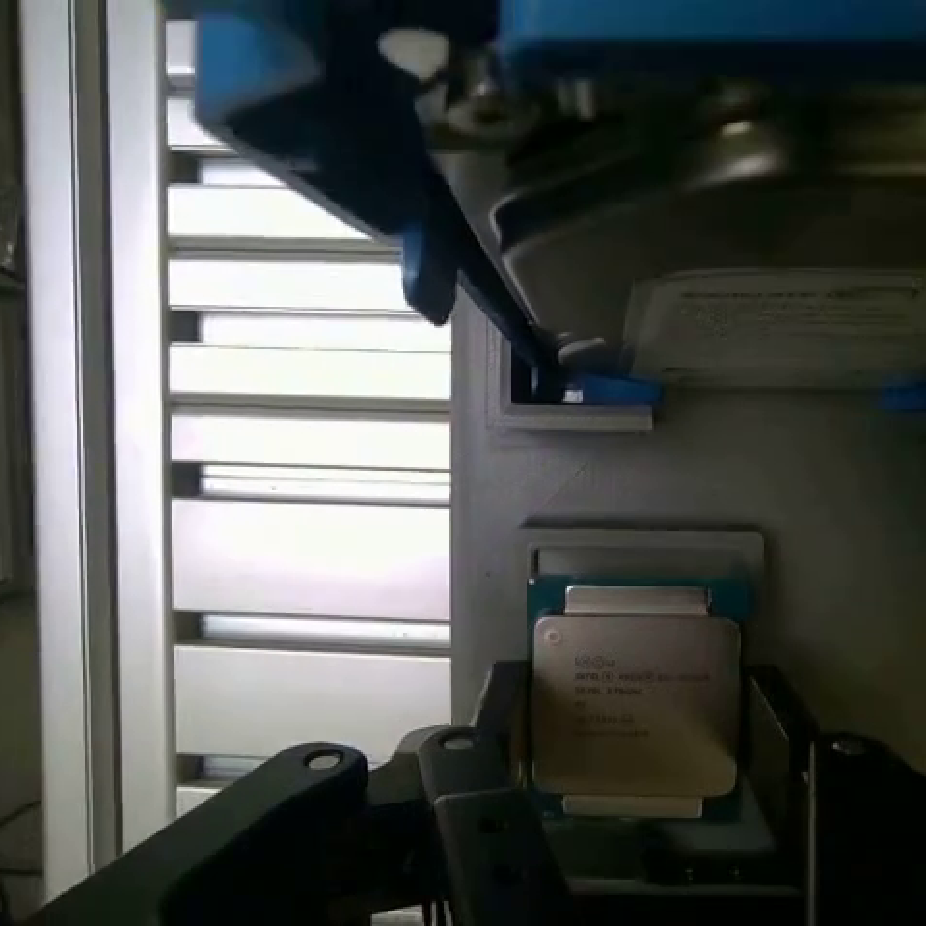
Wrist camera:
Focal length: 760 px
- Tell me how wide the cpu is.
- ~38 mm
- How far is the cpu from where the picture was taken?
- ~138 mm
